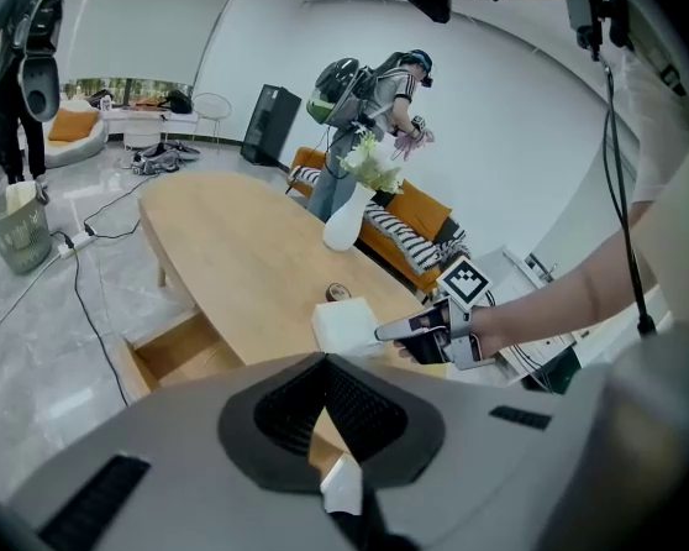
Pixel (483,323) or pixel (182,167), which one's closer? pixel (483,323)
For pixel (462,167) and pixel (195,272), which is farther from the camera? pixel (462,167)
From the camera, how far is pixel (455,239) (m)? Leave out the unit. 1.64
